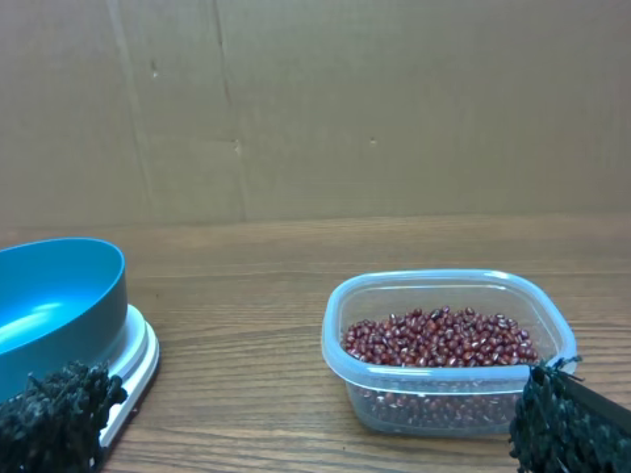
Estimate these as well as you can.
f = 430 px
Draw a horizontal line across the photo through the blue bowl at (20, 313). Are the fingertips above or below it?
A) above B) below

B

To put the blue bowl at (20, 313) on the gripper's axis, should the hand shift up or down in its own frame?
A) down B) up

A

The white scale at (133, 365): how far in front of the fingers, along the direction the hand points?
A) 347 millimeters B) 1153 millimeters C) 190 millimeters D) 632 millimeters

C

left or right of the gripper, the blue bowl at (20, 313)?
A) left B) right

A

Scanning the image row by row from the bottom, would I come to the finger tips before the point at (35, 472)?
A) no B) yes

A

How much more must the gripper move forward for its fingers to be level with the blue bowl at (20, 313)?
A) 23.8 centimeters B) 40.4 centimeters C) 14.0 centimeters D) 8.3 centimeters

A

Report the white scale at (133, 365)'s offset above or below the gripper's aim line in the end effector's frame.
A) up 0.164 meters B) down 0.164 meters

B

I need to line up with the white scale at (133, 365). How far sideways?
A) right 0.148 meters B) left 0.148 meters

B

